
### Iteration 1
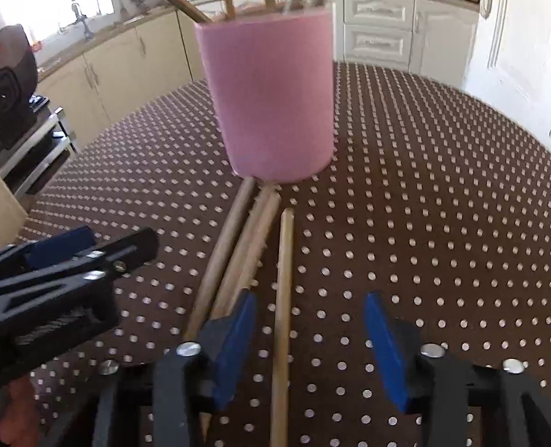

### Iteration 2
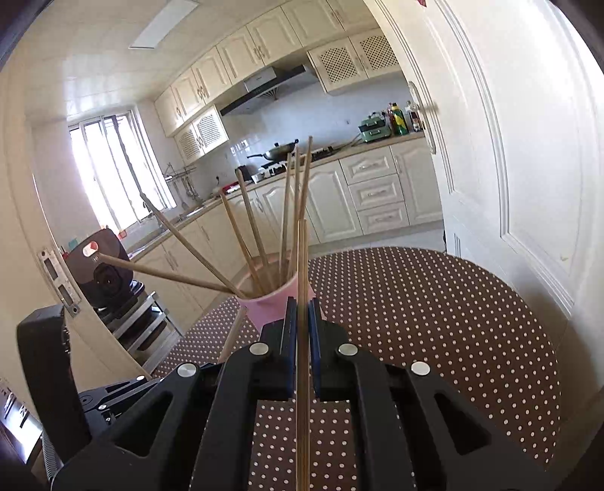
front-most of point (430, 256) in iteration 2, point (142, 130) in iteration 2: point (430, 256) in iteration 2
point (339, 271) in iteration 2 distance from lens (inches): 16
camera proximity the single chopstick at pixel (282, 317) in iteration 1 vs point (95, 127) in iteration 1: single chopstick at pixel (282, 317) in iteration 1
